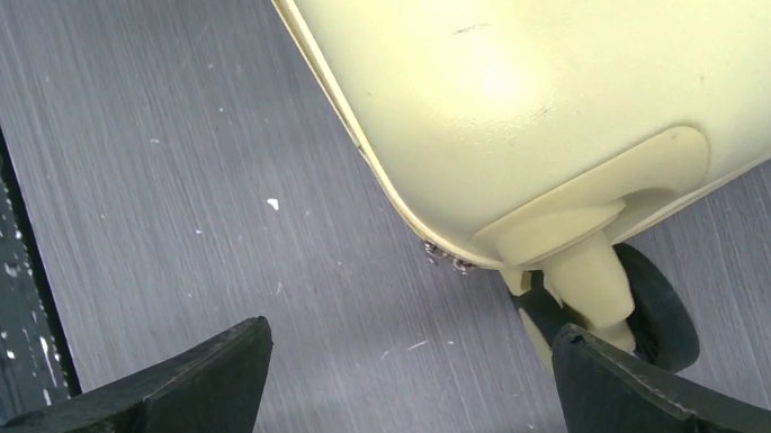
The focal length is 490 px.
Input: In a Cartesian frame with y pointing up over the image, would subtracting the y of the caster wheel at [661, 321] from the y of the luggage at [548, 118] give a positive or negative number?
Output: positive
Input: A scanner reads this picture one horizontal line at a time, beginning with the bottom line. Which of the caster wheel at [661, 321] or the luggage at [548, 118] does it reach first?
Output: the caster wheel
